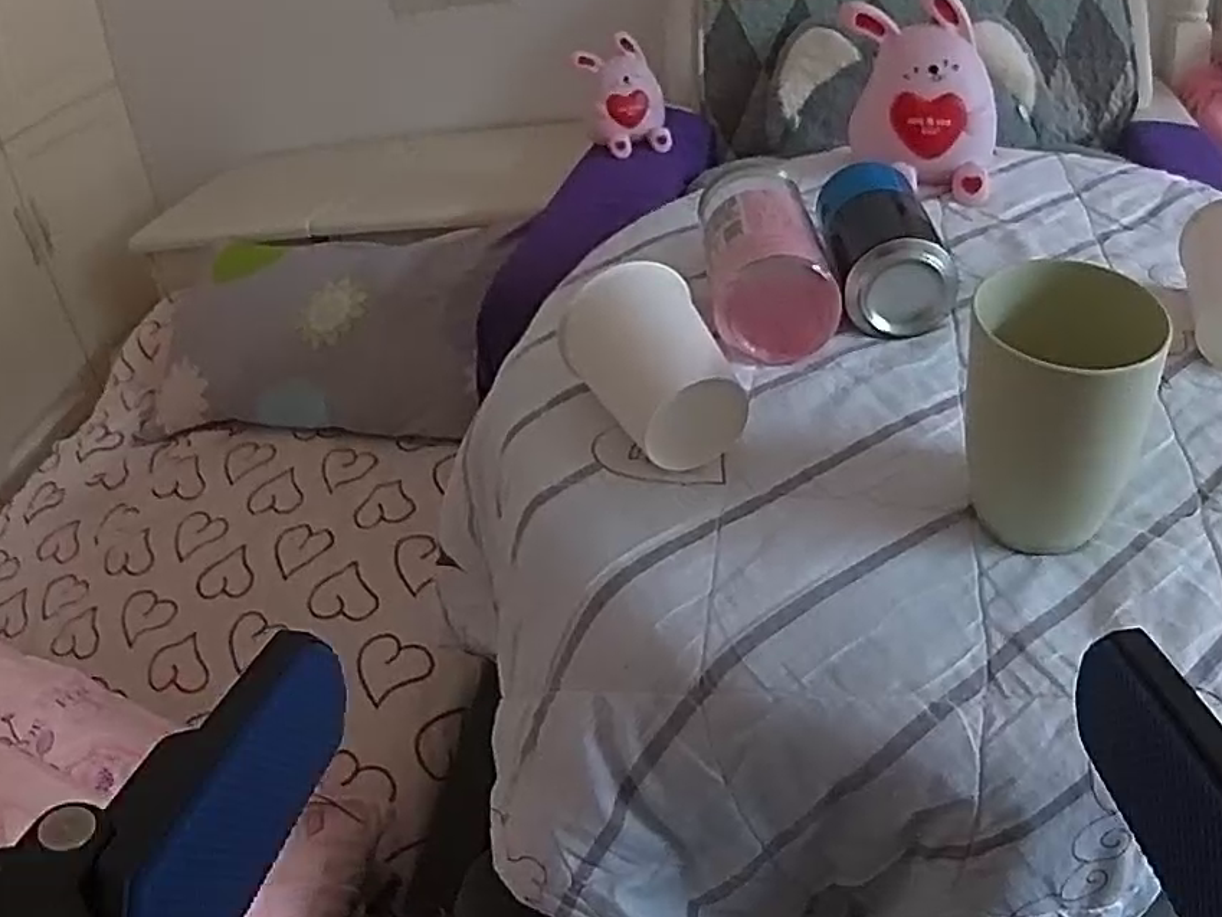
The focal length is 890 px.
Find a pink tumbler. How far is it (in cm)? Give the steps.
Location: (776, 301)
Edges: (709, 286), (820, 242)
Span in the image = sqrt((820 - 709)^2 + (286 - 242)^2) = 119 px
True span: about 6.4 cm
Distance from the camera = focal length * true span / span in the image = 890 * 6.4 / 119 = 47.9 cm
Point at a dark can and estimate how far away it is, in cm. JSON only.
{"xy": [895, 275], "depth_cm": 46.7}
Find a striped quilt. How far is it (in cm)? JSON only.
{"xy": [783, 737], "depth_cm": 31.2}
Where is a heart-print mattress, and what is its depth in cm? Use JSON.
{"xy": [136, 562], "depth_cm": 100.3}
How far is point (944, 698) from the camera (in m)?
0.298
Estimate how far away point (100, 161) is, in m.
1.716
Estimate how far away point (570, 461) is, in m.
0.427
